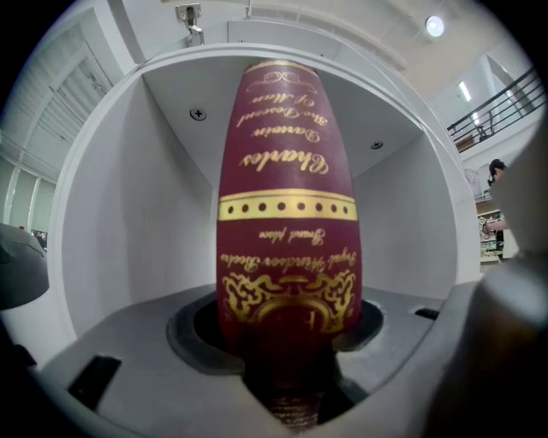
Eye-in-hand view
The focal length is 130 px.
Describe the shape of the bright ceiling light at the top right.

Small and round

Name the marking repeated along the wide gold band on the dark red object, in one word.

Dots

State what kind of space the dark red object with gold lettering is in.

A white, open-fronted compartment

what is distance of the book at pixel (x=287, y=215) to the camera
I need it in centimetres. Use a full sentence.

Relative to the camera, the book at pixel (x=287, y=215) sits at a depth of 4.5 centimetres.

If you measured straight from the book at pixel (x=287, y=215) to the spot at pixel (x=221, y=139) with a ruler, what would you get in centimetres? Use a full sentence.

Taking depth into account, the book at pixel (x=287, y=215) and the spot at pixel (x=221, y=139) are 12.5 centimetres apart.

